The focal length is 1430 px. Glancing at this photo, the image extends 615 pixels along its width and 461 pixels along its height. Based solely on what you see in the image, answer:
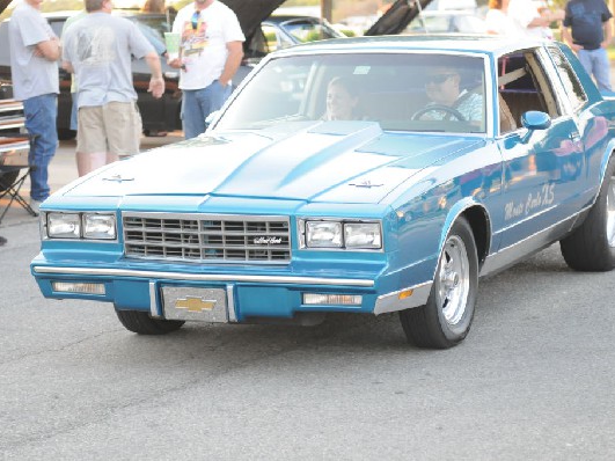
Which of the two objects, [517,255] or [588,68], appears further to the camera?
[588,68]

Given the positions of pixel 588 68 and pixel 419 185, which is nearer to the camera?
pixel 419 185

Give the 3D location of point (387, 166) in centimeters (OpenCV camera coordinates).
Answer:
(37, -30, 657)

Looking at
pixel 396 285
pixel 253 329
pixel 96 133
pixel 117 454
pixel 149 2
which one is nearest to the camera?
pixel 117 454

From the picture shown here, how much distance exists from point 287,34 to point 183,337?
12.1 meters

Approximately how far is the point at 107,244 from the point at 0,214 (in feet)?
19.1

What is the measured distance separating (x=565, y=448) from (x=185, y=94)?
7712 mm

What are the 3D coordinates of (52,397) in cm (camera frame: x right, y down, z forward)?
(-107, 70, 601)

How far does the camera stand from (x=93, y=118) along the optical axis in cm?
1165

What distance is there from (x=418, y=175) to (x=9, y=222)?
5.91 metres

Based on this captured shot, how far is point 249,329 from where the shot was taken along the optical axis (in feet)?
23.7

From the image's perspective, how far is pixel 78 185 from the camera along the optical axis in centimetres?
683

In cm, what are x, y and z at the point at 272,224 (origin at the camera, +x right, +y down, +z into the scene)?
(-15, -3, 616)

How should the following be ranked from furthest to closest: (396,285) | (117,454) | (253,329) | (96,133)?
(96,133), (253,329), (396,285), (117,454)

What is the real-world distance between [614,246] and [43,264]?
3.85m

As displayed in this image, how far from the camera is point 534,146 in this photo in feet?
25.0

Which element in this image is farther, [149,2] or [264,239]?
[149,2]

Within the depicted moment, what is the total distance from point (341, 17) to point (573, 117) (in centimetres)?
6447

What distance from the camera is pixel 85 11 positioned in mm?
12332

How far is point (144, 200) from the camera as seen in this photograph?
6.42 meters

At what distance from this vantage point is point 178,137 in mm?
19019

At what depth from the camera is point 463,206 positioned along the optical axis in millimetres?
6647

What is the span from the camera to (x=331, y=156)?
6750 mm
